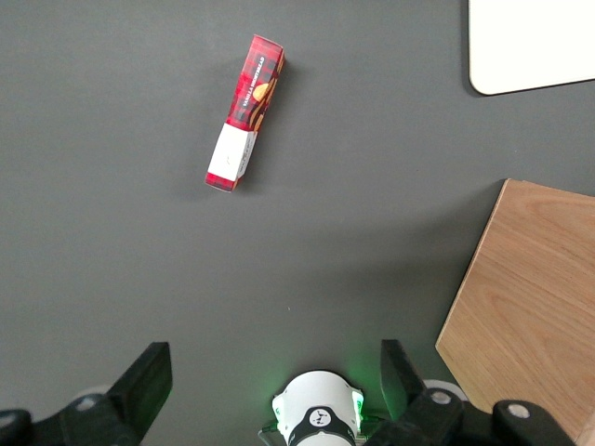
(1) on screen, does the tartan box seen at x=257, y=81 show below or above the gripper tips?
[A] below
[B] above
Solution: [B] above
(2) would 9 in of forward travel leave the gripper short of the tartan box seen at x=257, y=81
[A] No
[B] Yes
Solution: [B] Yes
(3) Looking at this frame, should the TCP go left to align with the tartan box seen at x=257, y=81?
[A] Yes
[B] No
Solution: [A] Yes
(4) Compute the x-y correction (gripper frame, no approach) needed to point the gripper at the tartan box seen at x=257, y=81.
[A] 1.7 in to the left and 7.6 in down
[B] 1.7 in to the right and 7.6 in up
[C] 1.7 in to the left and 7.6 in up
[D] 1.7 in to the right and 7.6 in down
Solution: [C] 1.7 in to the left and 7.6 in up
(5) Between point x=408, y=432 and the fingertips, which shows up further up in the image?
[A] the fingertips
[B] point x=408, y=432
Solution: [A] the fingertips
